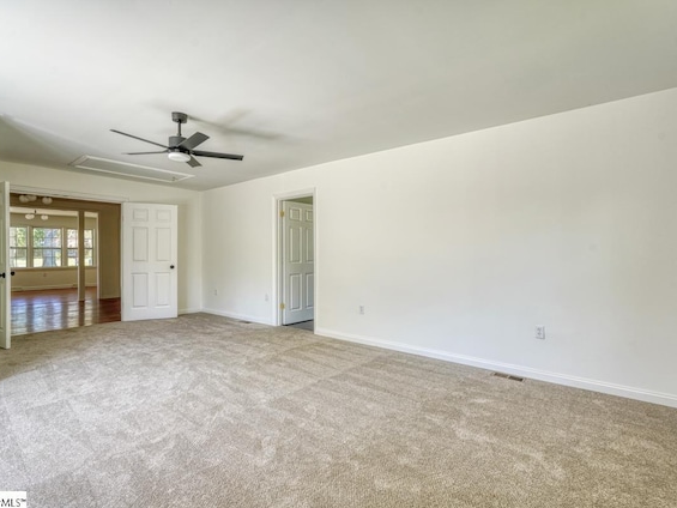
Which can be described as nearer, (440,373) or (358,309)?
(440,373)

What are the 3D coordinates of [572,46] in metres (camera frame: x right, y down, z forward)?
(1.45, -1.29, 2.11)

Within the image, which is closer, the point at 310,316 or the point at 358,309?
the point at 358,309

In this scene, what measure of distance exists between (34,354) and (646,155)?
653 centimetres

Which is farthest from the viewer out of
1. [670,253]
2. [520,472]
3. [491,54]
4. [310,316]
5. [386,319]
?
[310,316]

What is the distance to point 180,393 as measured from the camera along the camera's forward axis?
3019 mm

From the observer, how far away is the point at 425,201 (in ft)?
13.1

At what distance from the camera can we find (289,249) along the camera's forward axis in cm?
589

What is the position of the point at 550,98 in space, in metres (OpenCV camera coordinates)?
(1.76, -1.29, 2.83)

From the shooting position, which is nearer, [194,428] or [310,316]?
[194,428]

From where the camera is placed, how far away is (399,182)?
423 centimetres

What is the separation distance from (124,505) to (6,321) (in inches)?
157

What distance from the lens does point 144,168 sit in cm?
540

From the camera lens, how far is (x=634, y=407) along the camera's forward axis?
2608 mm

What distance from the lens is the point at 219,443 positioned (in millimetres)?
2207

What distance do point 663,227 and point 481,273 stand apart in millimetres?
1476

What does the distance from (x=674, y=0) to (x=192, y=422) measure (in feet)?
12.4

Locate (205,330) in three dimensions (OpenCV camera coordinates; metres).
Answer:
(-2.04, 1.17, 5.45)

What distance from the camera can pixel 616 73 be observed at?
242cm

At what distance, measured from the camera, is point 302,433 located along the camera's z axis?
2.32 metres

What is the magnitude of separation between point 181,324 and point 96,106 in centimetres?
373

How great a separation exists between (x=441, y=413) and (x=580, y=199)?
221 centimetres

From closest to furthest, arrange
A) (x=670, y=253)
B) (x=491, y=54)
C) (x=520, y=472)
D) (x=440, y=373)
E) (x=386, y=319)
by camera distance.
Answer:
(x=520, y=472) → (x=491, y=54) → (x=670, y=253) → (x=440, y=373) → (x=386, y=319)
